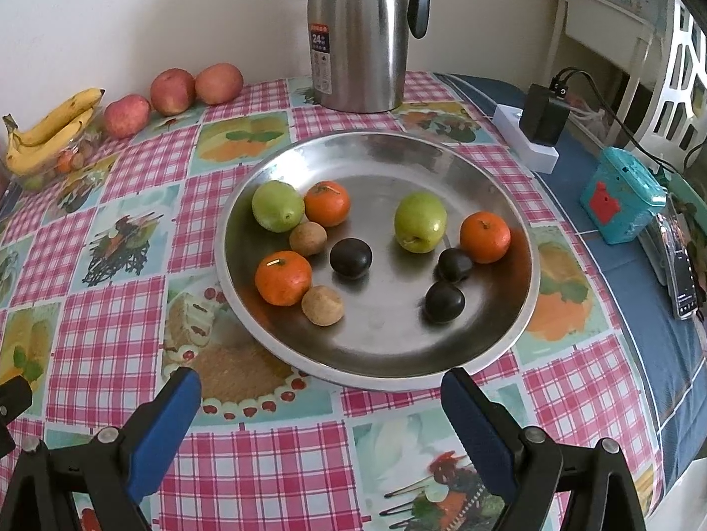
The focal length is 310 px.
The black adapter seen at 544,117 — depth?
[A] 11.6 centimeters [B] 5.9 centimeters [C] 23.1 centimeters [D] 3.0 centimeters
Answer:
[C] 23.1 centimeters
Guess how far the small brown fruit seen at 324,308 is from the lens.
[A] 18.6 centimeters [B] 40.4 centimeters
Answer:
[A] 18.6 centimeters
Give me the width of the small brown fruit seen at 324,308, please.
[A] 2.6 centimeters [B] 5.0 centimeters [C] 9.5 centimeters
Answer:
[A] 2.6 centimeters
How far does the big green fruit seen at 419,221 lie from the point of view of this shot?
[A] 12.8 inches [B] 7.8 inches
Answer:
[B] 7.8 inches
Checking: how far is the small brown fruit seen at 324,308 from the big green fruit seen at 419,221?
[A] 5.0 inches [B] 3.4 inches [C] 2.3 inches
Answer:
[B] 3.4 inches
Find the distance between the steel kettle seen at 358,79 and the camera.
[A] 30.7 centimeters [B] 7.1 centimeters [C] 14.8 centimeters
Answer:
[A] 30.7 centimeters
